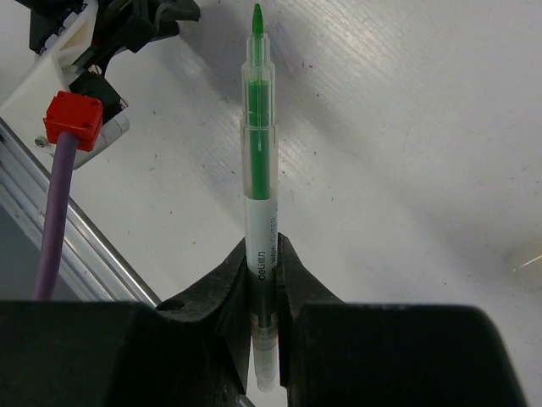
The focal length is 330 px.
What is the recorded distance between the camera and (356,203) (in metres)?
0.27

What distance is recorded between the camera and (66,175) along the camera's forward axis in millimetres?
138

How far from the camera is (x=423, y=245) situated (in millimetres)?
254

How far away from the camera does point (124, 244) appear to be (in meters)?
0.37

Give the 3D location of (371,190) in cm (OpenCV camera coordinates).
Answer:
(7.3, -0.9, 26.1)

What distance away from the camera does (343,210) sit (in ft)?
0.89

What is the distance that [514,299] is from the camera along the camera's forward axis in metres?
0.24

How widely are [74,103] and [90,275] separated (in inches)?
12.53

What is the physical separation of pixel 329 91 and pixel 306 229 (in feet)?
0.37

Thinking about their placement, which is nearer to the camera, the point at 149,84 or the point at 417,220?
the point at 417,220

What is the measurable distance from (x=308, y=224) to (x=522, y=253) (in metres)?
0.16

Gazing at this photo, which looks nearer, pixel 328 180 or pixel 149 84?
pixel 328 180

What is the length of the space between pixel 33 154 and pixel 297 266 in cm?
42.7

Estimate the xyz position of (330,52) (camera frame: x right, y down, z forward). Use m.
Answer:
(0.040, -0.114, 0.252)

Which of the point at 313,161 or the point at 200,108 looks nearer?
the point at 313,161

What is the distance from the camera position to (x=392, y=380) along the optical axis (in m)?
0.03

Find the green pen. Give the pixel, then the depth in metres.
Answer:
[258,170], 0.087 metres

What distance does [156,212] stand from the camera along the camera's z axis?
344 millimetres
